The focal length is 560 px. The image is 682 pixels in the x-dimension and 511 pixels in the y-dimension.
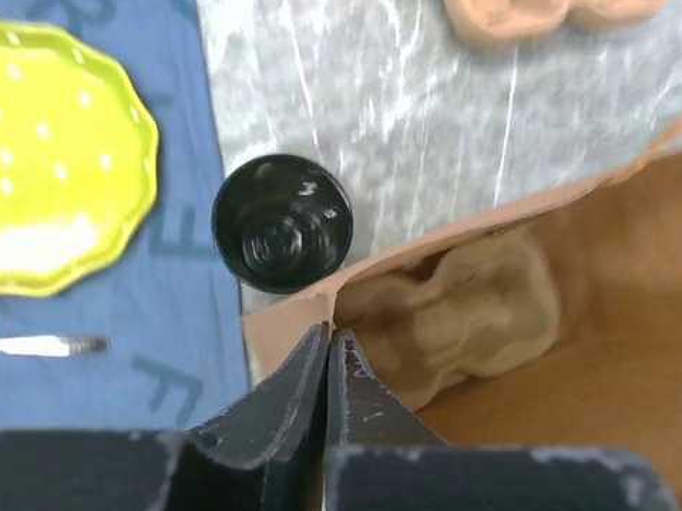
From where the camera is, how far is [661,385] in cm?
31.5

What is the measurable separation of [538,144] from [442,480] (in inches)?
20.70

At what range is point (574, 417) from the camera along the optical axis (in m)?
0.322

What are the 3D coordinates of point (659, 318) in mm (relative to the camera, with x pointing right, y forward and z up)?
(219, 374, -43)

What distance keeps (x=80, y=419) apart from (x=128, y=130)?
215 millimetres

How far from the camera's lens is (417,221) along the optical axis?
479mm

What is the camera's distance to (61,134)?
414 mm

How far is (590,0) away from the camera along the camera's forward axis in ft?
1.527

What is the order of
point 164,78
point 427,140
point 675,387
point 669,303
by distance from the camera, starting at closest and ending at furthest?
point 675,387 < point 669,303 < point 164,78 < point 427,140

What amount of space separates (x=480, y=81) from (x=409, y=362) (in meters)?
0.261

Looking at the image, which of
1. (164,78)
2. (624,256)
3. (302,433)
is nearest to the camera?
(302,433)

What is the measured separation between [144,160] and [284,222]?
4.47 inches

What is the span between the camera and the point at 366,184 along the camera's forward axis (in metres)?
0.472

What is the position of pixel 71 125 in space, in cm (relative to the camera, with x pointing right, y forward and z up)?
(-19.8, 41.6, 9.5)

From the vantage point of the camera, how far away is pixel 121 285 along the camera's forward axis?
1.369 ft

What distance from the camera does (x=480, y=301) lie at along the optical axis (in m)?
0.451

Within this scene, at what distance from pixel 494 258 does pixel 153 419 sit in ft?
0.961

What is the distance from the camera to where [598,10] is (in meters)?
0.467

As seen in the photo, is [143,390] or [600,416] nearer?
[600,416]

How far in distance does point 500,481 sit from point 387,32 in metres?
0.505

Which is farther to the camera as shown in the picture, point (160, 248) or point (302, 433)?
point (160, 248)

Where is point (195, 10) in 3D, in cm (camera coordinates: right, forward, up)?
(-11.6, 45.2, 19.6)

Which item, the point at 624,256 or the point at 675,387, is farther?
the point at 624,256
